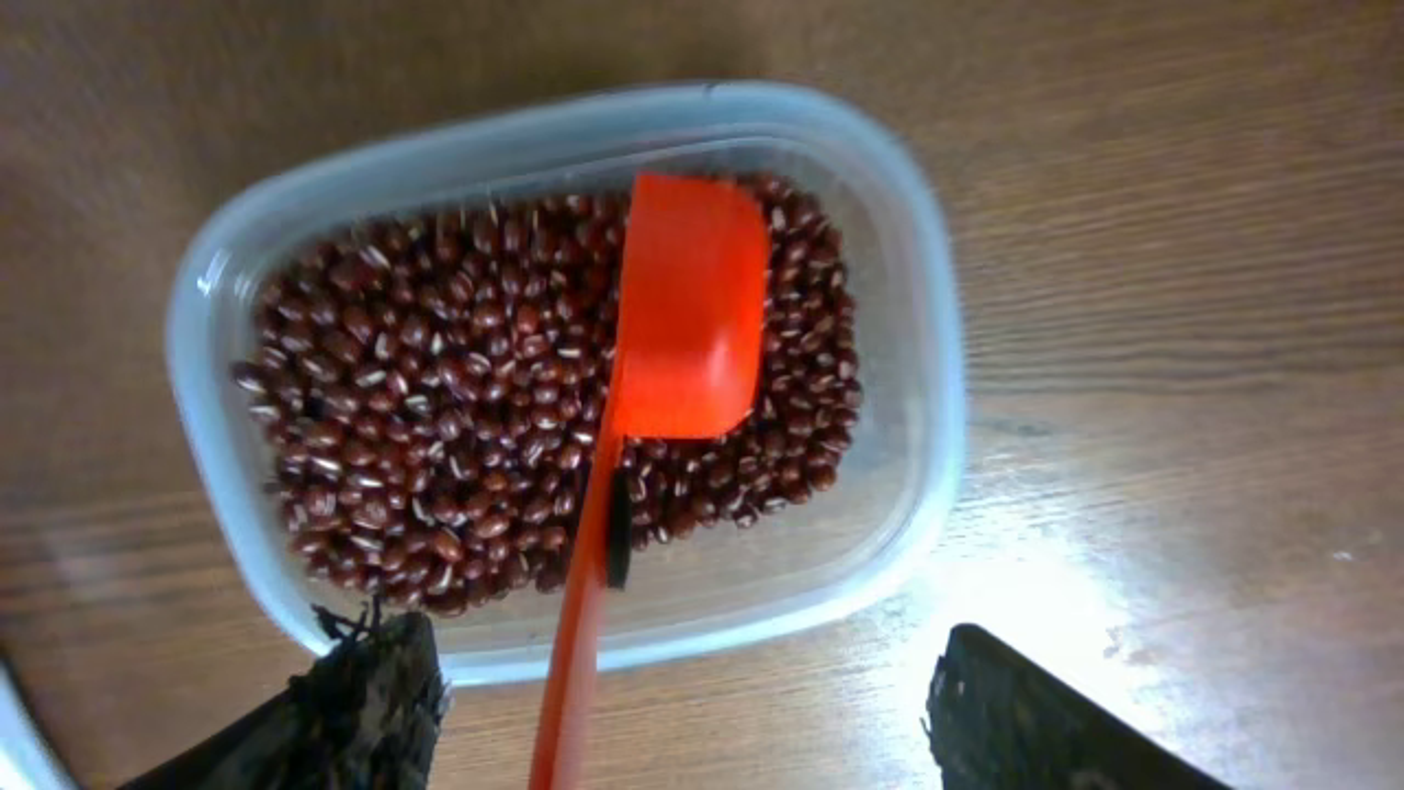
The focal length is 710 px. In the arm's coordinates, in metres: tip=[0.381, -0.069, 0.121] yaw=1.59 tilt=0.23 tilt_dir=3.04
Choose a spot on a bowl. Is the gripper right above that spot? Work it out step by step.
Bowl: at (733, 589)
Where the gripper would land: (687, 458)
Error right in the image ≈ 0.011 m
Error up in the image ≈ -0.025 m
Image right, in the arm's axes = (cos(yaw), sin(yaw)) = (cos(1.59), sin(1.59)) = (-0.019, 1.000)
Image up, in the arm's axes = (-sin(yaw), cos(yaw)) = (-1.000, -0.019)
Move = error right × image right + error up × image up = 0.011 × (-0.019, 1.000) + (-0.025) × (-1.000, -0.019) = (0.025, 0.011) m
Goal = tip + move = (0.381, -0.069) + (0.025, 0.011) = (0.406, -0.058) m
Length of the move = √(0.025² + 0.011²) = 0.027 m
Lined up (within 0.02 m)? 0.027 ≥ 0.02, so no
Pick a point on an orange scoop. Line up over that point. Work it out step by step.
Orange scoop: at (685, 374)
Where the gripper would land: (687, 458)
Error right in the image ≈ -0.001 m
Error up in the image ≈ 0.028 m
Image right, in the arm's axes = (cos(yaw), sin(yaw)) = (cos(1.59), sin(1.59)) = (-0.019, 1.000)
Image up, in the arm's axes = (-sin(yaw), cos(yaw)) = (-1.000, -0.019)
Move = error right × image right + error up × image up = -0.001 × (-0.019, 1.000) + 0.028 × (-1.000, -0.019) = (-0.028, -0.002) m
Goal = tip + move = (0.381, -0.069) + (-0.028, -0.002) = (0.353, -0.071) m
Length of the move = √((-0.028)² + (-0.002)²) = 0.028 m
Lined up to begin with (within 0.02 m)? 0.028 ≥ 0.02, so no
